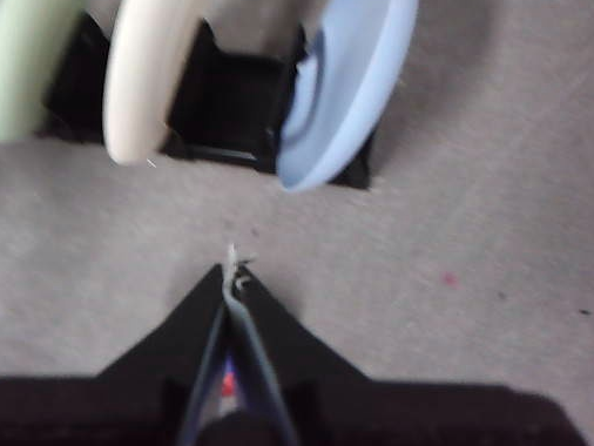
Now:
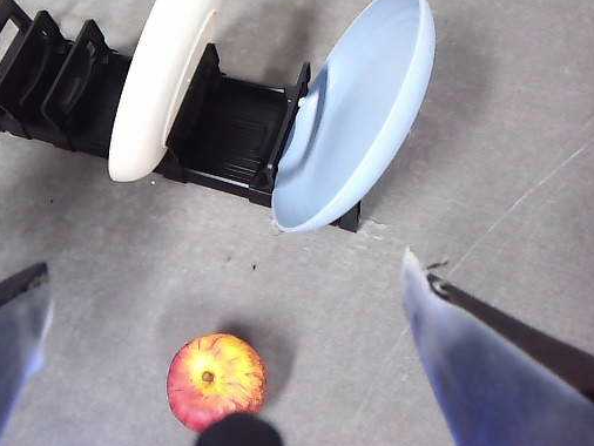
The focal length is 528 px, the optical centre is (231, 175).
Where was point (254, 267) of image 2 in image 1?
[254, 233]
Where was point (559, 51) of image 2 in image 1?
out of view
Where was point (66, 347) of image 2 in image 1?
[82, 329]
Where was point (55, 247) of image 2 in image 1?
[65, 234]
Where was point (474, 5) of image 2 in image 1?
out of view
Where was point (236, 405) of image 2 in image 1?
hidden
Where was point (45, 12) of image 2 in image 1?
hidden
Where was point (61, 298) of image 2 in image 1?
[74, 283]
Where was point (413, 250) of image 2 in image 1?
[414, 199]
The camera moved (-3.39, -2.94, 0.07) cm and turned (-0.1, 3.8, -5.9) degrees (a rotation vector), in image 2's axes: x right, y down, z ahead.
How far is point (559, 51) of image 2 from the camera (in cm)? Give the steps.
Same point in image 1: out of view, so can't triangulate
Depth by eye ~ 48.2 cm
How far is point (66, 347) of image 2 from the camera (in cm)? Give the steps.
Same point in image 1: (82, 329)
Lens distortion: small
With the camera's turn undone = (82, 329) rotated by (0.1, -3.8, 5.9) degrees = (28, 313)
Shift in x = 28 - 66 = -38 px
Pixels from centre = 28 - 231 = -203 px
Depth = (focal length * move right - pixels from centre * move ahead) / shift = (528 * (-3.39) - (-203) * 0.07) / (-38) = (-1789.92 - (-14.21)) / (-38) = -1775.71 / (-38) = 46.7 cm
